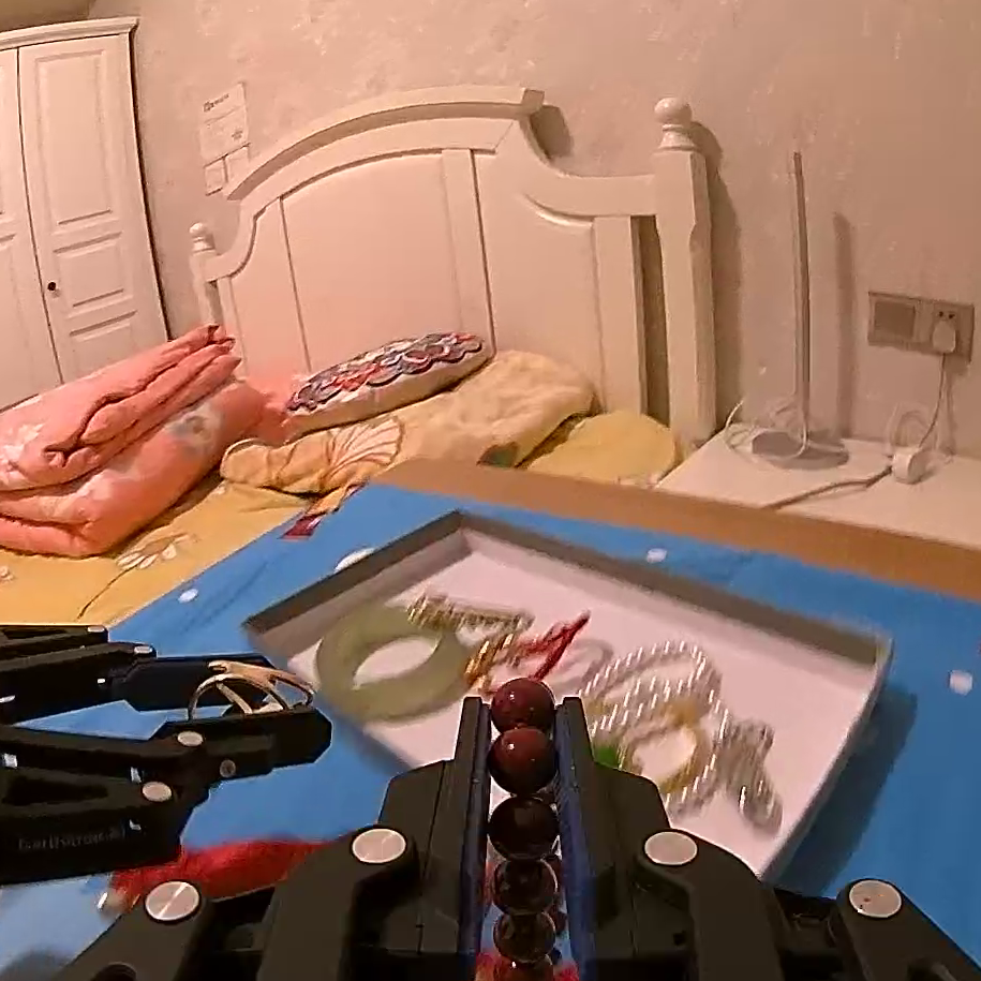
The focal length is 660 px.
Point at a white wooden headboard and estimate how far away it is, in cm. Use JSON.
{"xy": [405, 214], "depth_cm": 125.0}
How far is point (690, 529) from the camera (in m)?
0.448
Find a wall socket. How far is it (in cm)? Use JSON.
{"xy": [900, 322], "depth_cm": 85.5}
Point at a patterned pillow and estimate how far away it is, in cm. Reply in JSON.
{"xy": [394, 374], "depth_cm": 103.6}
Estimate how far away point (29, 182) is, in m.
1.481
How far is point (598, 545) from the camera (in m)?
0.426
